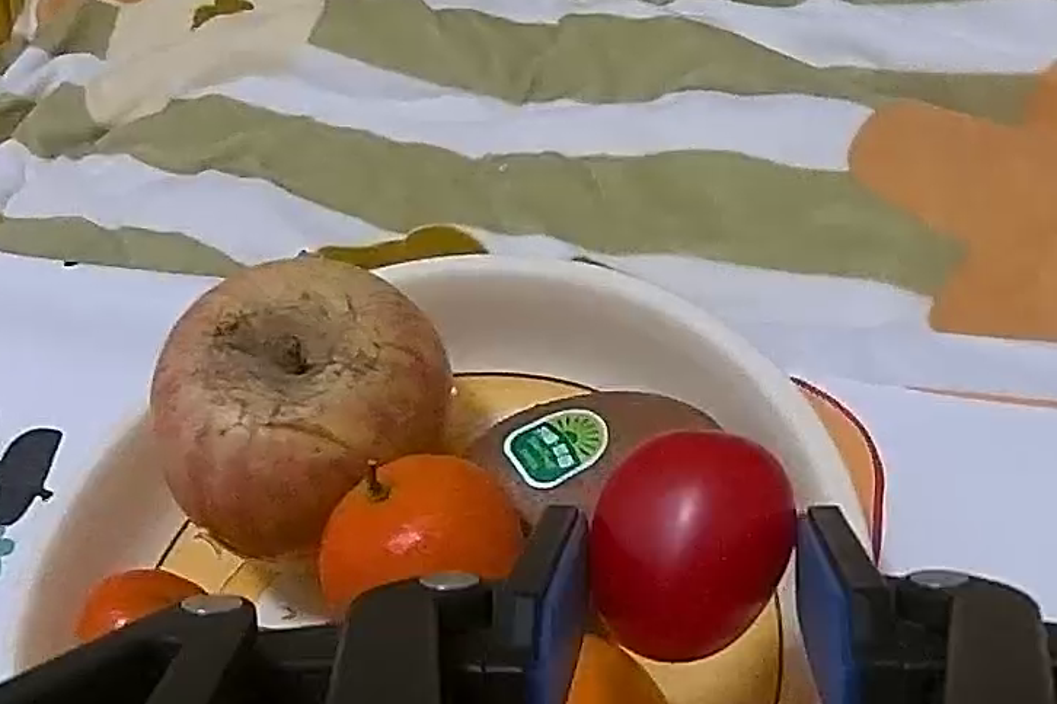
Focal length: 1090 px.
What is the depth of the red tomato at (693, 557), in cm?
15.3
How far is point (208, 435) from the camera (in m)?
0.209
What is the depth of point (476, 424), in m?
0.265
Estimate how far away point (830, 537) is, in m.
0.129
